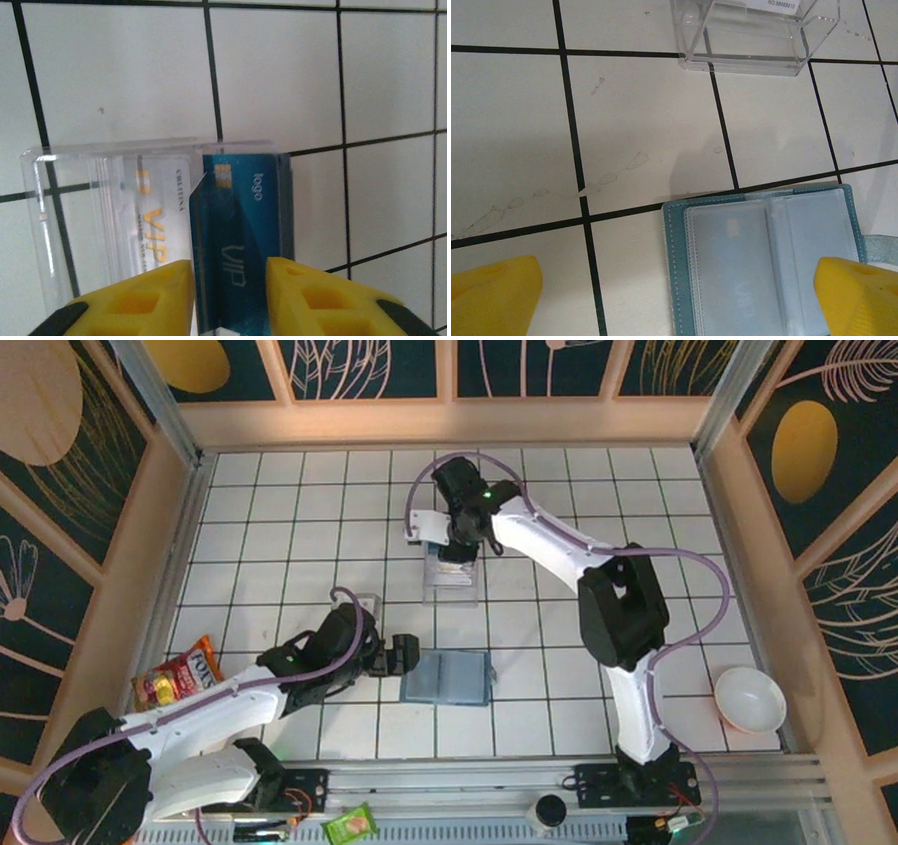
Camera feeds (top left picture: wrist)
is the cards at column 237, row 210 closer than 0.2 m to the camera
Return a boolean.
true

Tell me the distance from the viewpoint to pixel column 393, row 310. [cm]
5.8 cm

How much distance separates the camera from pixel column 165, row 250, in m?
0.129 m

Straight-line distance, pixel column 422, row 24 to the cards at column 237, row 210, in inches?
9.1 in

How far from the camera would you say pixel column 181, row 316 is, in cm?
7.0 cm

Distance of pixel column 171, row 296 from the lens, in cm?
6.6 cm

